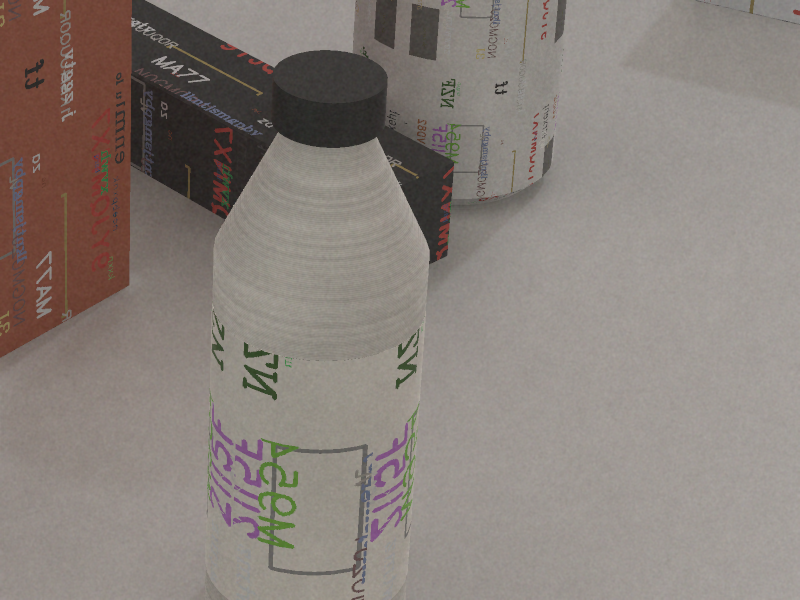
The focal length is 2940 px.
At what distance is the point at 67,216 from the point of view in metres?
0.956

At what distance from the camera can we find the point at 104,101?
0.950m

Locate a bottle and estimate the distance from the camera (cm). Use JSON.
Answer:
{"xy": [316, 352], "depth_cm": 77.5}

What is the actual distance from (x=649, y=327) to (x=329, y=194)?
0.255 m

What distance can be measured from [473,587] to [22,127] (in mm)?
204

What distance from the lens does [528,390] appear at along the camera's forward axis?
0.957 metres

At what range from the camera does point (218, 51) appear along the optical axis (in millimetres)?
1066

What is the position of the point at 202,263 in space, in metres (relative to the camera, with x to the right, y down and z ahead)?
(-0.068, -0.013, 1.014)

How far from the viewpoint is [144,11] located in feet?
3.577

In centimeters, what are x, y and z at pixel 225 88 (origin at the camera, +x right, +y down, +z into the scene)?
(-6.2, -7.5, 104.1)

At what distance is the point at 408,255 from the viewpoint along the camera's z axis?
77.9 cm

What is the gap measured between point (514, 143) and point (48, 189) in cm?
18.6

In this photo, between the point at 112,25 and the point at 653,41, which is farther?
the point at 653,41

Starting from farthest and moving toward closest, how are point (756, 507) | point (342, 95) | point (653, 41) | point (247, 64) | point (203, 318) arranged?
point (653, 41), point (247, 64), point (203, 318), point (756, 507), point (342, 95)

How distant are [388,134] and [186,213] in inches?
3.15

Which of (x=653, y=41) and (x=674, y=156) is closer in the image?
(x=674, y=156)

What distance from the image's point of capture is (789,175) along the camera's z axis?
3.580 ft

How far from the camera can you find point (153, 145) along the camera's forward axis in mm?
1054
